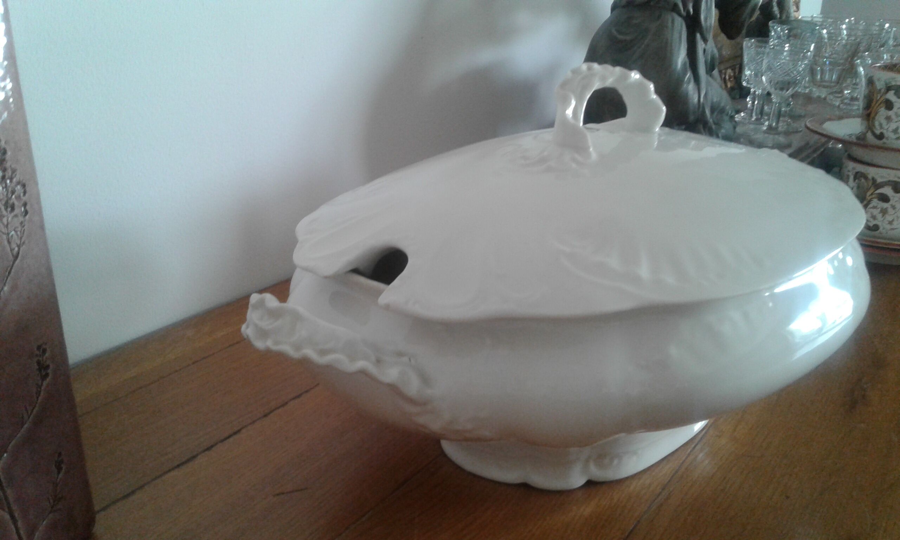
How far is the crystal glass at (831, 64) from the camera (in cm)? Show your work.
Opposite edges: (841, 24), (823, 96)
Real span ≈ 11.8 cm
Apparent span = √((841 - 823)² + (96 - 24)²) = 74 px
Focal length ≈ 750 px
Depth = focal length · real span / apparent span = 750 · 11.8 / 74 = 119.6 cm
